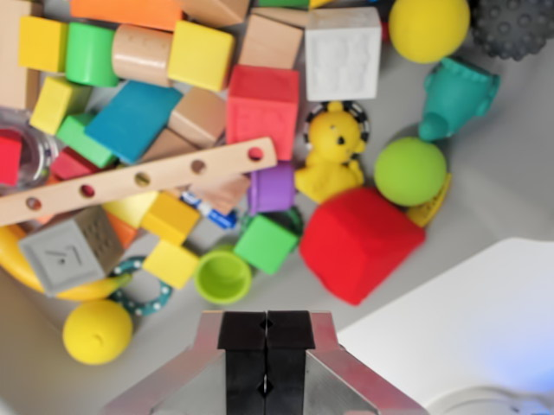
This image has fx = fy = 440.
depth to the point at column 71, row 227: 370 mm.
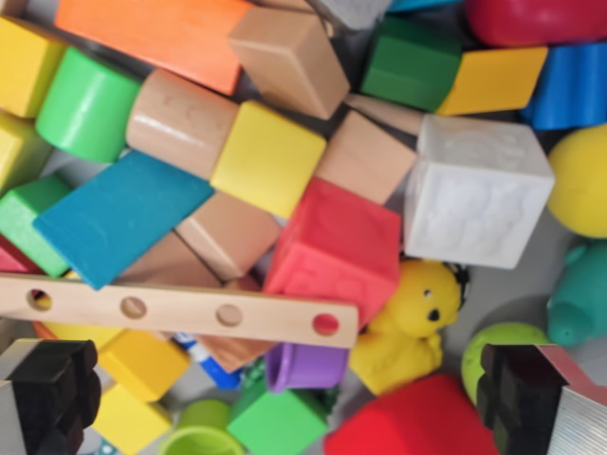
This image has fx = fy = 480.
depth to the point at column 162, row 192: 260 mm.
